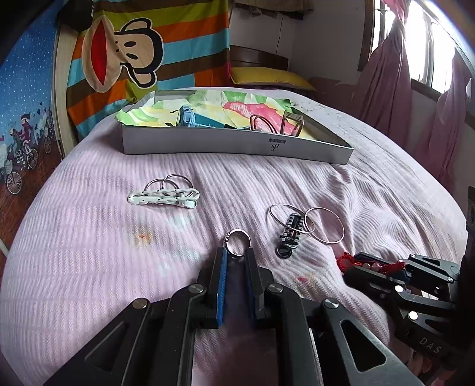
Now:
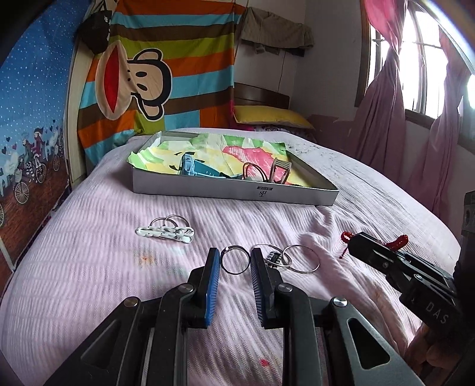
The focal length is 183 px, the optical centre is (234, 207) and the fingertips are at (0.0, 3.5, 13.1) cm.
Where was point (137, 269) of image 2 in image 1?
[133, 252]
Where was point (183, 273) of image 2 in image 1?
[191, 255]
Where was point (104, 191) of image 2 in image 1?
[89, 157]
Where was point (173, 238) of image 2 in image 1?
[174, 204]
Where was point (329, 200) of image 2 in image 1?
[343, 158]
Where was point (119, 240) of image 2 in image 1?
[108, 213]
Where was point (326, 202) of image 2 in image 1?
[340, 160]
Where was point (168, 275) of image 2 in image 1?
[172, 259]
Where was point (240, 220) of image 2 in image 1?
[253, 177]
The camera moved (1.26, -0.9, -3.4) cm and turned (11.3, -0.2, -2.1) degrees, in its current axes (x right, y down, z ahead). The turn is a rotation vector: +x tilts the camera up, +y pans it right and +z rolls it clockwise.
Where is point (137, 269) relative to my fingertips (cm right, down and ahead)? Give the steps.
Same point in image 1: (133, 252)
Lens distortion: too large to triangulate
Estimated depth ≈ 12.1 cm
Right of the camera ≈ -7.5 cm
Down from the camera ≈ 4.8 cm
Offset = (right, down, depth) - fingertips = (-7.5, 4.8, 12.1) - (0.0, 3.5, 13.1) = (-7.5, 1.3, -1.0) cm
Between the fingers? no
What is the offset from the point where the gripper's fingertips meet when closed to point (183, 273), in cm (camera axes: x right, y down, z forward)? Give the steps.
Same point in image 1: (191, 255)
Lens distortion: too large to triangulate
Estimated depth ≈ 13.5 cm
Right of the camera ≈ -4.0 cm
Down from the camera ≈ 5.2 cm
Offset = (right, down, depth) - fingertips = (-4.0, 5.2, 13.5) - (0.0, 3.5, 13.1) = (-4.0, 1.7, 0.4) cm
Between the fingers? no
